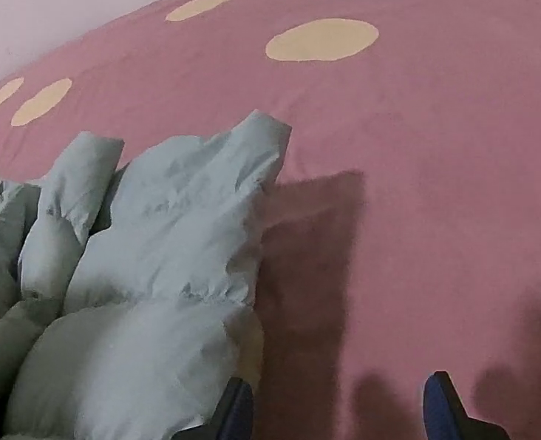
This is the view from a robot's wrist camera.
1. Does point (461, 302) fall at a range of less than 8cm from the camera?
No
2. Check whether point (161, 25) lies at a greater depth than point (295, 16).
Yes
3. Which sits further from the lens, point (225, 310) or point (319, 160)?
Point (319, 160) lies farther out.
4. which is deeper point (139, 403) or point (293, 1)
Point (293, 1) is further.
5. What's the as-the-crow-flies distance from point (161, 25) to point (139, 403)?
Roughly 56.9cm in a straight line.
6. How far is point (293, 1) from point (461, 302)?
About 43.4cm.
